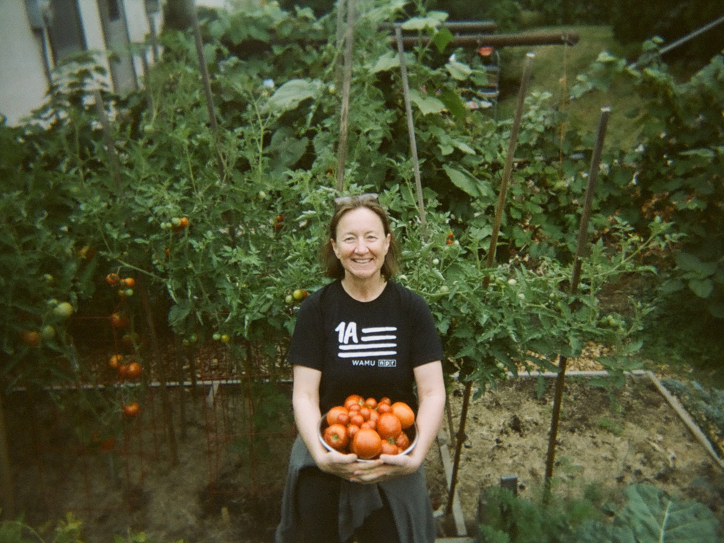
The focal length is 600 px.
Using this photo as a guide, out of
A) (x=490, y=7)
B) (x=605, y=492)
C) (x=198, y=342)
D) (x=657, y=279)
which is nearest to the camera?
(x=605, y=492)

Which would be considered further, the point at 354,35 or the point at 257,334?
the point at 354,35

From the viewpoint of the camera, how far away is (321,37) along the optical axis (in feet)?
14.1

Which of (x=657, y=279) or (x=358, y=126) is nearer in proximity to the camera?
(x=358, y=126)

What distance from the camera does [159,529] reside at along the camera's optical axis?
2497mm

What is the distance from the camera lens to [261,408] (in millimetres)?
2535

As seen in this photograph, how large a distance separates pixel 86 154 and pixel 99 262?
900mm

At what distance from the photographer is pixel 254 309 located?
2.09 metres

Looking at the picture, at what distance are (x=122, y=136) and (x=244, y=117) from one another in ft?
2.60

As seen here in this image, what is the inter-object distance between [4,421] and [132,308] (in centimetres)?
69

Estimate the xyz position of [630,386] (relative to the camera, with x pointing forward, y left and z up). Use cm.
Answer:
(334, -149, -64)

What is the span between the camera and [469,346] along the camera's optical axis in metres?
1.99

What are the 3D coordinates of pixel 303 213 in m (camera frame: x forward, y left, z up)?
(2.21, 0.21, 0.21)

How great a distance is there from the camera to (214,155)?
2.65m

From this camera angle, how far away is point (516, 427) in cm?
306

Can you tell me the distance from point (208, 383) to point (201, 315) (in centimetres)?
94

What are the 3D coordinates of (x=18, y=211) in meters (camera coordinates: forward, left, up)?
(2.22, 1.26, 0.22)

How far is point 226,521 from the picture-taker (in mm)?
2517

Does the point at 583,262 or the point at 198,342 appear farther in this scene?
the point at 198,342

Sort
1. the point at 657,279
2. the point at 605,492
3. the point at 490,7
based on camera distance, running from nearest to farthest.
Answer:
the point at 605,492 → the point at 657,279 → the point at 490,7

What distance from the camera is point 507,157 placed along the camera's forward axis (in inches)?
78.1

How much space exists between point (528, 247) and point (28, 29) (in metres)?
3.88

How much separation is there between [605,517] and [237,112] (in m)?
2.83
